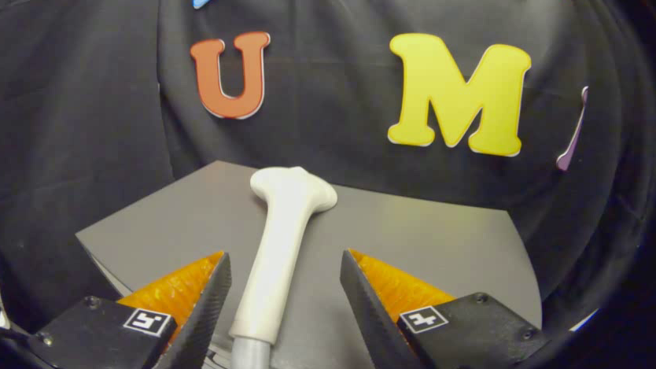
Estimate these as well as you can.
The camera is separated from the point at (167, 193) by 0.332 meters.
Of the two, the point at (169, 89) and the point at (237, 3), the one nearest the camera is the point at (237, 3).
The point at (449, 69) has a depth from the camera of 0.515 meters.
Along the optical axis, the point at (234, 51) is offset behind the point at (414, 5) by 0.182 meters.
A straight line from the point at (449, 69) to the point at (169, 89) would be 0.891 meters long.
The actual distance between the point at (234, 51) and the point at (414, 5) is close to 0.552 meters.
From the viewpoint of this photo, the point at (329, 63) is 0.590 meters away.
The direct distance between the point at (167, 193) and the point at (237, 3) works out to 0.687 meters.
